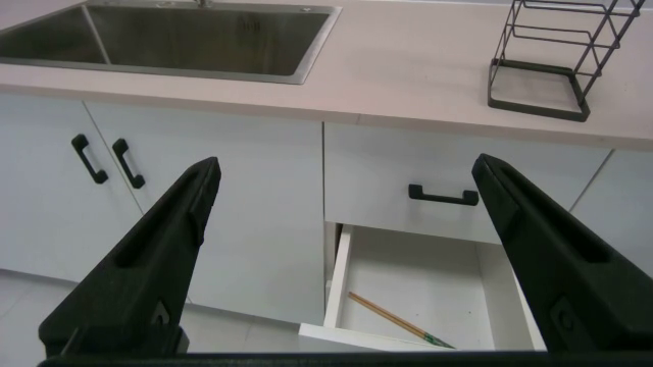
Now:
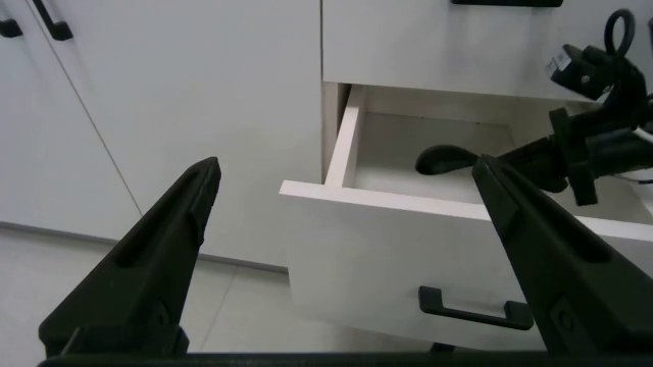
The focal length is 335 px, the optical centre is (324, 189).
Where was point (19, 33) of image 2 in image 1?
[106, 178]
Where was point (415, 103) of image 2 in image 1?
hidden
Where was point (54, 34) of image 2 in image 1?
[133, 183]
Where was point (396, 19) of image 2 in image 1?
[375, 194]
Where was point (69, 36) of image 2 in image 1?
[143, 183]
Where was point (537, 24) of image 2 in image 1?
[468, 204]
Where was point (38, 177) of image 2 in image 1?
[99, 255]
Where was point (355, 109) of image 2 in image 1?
[348, 234]
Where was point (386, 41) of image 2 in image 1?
[369, 204]
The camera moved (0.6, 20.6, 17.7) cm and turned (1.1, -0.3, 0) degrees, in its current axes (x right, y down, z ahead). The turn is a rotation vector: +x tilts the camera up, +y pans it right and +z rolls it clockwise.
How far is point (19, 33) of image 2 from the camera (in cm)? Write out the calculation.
Match in image 1: (106, 178)
Lens distortion: small
Without the rotation = (106, 178) rotated by (-1.1, 0.3, 0) degrees = (109, 184)
Shift in y = 184 - 33 = 151 px
Pixels from centre = 184 - 189 = -5 px
Depth = (focal length * move down - pixels from centre * move ahead) / shift = (335 * 20.6 - (-5) * 17.7) / 151 = (6901 - (-88.5)) / 151 = 6989.5 / 151 = 46.3 cm
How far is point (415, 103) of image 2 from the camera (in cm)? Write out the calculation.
Match in image 1: hidden, so can't triangulate
Estimated depth ~ 65.3 cm
